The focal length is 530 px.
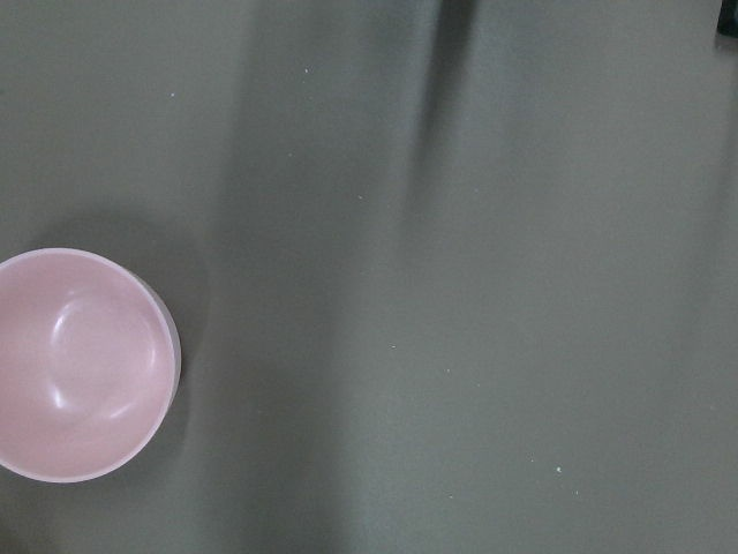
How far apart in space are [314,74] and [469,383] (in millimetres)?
231

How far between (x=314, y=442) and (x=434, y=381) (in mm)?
90

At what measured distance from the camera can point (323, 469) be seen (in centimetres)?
35.9

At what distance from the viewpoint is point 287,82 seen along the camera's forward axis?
1.165 feet

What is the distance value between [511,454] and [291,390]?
6.03 inches

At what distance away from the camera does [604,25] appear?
34.9 centimetres

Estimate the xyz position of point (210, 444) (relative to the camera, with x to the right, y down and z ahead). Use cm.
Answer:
(-10.8, 11.5, 36.0)

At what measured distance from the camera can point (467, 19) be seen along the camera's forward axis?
0.35m

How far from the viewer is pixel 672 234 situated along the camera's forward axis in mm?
351

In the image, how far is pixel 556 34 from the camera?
0.35 meters

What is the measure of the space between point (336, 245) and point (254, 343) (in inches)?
3.39

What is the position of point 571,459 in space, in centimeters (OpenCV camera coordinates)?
(13.4, 12.3, 35.5)

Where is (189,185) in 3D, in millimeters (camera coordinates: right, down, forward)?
(-121, -60, 358)

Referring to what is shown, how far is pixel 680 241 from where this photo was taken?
0.35 m

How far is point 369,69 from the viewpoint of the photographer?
35.4 cm

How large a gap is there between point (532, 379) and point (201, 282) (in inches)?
9.09

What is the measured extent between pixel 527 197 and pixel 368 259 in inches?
4.44

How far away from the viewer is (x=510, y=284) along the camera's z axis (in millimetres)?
354
